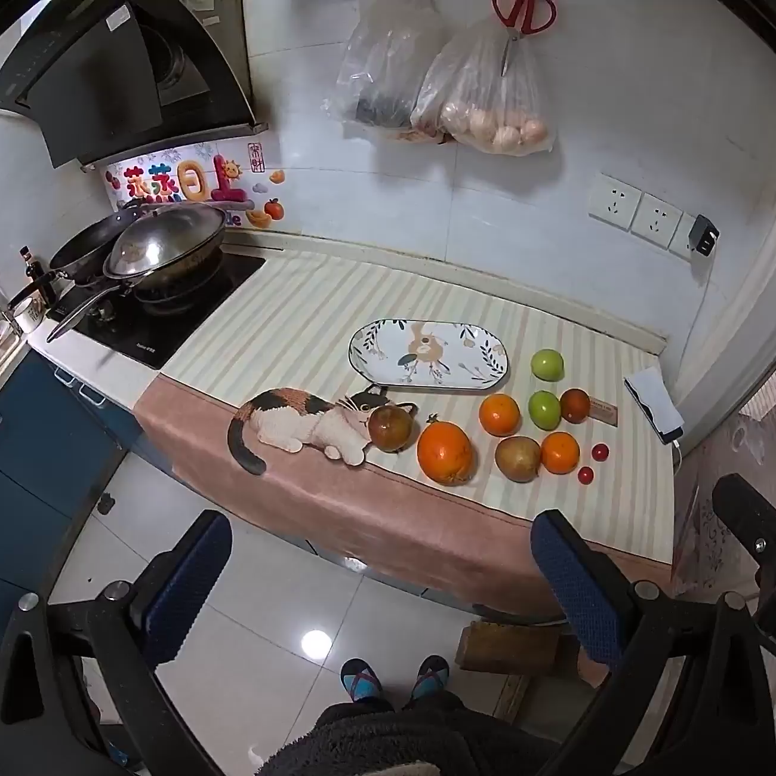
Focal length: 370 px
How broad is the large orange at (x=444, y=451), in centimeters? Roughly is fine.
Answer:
8 cm
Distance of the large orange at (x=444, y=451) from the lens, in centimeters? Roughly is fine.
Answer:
47 cm
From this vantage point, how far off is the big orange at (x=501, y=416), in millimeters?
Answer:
528 mm
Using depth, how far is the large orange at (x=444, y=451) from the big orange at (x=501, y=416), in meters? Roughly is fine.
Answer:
0.12 m
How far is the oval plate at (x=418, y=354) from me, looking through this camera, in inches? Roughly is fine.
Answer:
25 in
